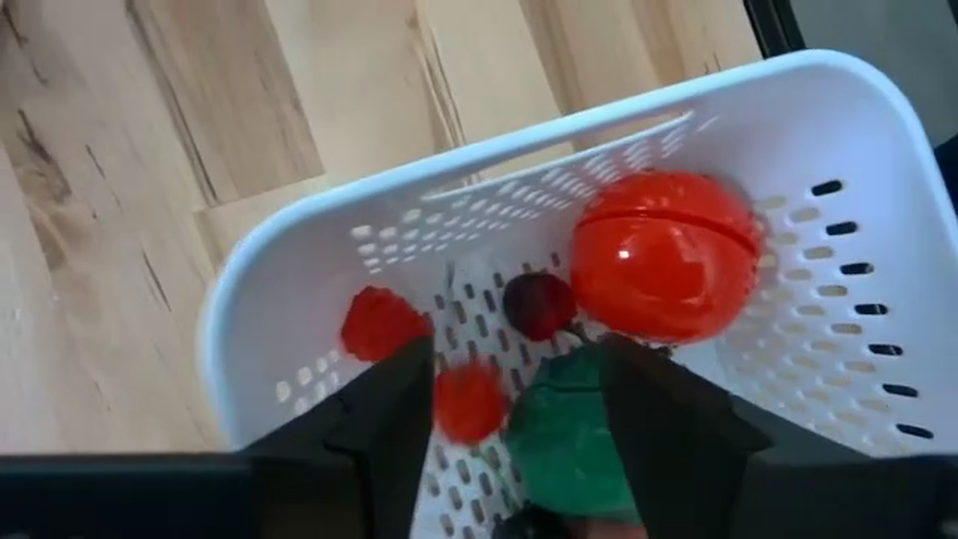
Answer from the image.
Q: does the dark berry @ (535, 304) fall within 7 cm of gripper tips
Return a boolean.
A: True
